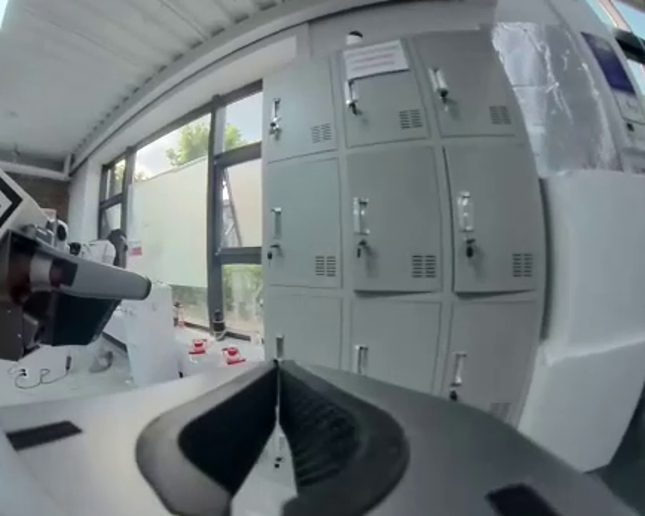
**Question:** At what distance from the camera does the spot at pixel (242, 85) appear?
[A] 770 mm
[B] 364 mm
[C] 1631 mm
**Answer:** C

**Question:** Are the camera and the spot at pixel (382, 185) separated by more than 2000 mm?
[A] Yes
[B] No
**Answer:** B

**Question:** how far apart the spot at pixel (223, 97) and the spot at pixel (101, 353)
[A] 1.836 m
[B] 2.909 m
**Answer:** B

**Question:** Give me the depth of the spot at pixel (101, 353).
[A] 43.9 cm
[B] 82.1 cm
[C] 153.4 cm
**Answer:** C

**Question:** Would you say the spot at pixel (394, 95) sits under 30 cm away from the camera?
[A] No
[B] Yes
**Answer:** A

